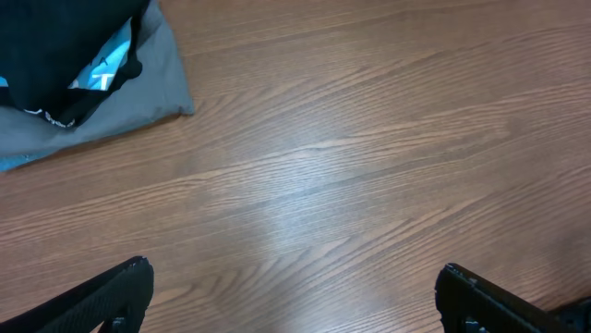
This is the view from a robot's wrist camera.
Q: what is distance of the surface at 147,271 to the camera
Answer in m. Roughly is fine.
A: It's about 0.09 meters away.
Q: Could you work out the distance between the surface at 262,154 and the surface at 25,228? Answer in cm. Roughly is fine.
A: I get 37 centimeters.
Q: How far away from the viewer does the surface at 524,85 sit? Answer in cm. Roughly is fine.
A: Approximately 59 centimeters.
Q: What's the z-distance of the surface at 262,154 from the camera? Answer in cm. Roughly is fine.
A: It's roughly 50 centimeters from the lens.
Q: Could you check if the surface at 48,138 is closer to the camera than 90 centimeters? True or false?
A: True.
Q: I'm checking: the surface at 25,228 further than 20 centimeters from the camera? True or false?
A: True.
